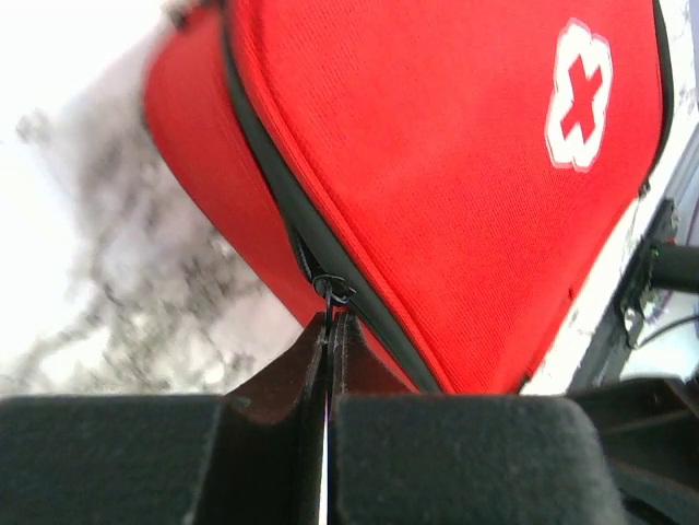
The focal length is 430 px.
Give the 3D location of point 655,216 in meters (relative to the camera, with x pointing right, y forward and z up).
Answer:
(0.409, 0.574, 0.071)

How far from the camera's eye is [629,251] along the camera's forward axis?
533mm

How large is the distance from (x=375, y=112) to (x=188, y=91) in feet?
0.195

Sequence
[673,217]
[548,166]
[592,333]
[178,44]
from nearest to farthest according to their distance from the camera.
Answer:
[178,44] → [548,166] → [592,333] → [673,217]

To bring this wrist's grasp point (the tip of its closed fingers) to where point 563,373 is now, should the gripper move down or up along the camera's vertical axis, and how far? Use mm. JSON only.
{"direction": "down", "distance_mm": 95}

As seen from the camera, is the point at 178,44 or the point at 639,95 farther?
the point at 639,95

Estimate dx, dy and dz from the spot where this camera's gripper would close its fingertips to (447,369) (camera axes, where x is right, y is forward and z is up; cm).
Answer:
(4.1, 0.6, -1.8)

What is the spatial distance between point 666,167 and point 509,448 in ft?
2.302

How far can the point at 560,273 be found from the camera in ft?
0.634

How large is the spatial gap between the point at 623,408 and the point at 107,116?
10.26 inches

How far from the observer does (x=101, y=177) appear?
165 mm

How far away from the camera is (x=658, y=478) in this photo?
17.0cm

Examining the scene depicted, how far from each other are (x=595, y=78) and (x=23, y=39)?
221mm

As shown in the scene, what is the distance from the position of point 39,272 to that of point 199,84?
3.76 inches

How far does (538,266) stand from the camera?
18.1cm

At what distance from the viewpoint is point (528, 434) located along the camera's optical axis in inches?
1.29

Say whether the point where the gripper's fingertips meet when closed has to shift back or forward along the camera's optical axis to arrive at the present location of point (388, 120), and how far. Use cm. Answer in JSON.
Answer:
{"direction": "back", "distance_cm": 2.4}

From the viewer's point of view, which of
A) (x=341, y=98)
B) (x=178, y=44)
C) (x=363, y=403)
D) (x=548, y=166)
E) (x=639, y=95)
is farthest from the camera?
(x=639, y=95)

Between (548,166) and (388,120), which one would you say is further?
(548,166)

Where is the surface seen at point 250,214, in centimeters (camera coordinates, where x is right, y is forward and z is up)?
(-3.6, 15.1, 1.9)

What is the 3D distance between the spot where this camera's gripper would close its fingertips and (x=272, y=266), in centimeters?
4.6

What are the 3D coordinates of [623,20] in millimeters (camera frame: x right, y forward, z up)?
(120, 189, 110)

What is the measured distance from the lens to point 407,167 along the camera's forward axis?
0.132 metres

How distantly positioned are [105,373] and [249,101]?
0.438ft

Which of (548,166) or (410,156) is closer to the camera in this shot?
(410,156)

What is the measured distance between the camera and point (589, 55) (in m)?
0.177

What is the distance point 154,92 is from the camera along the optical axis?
0.519ft
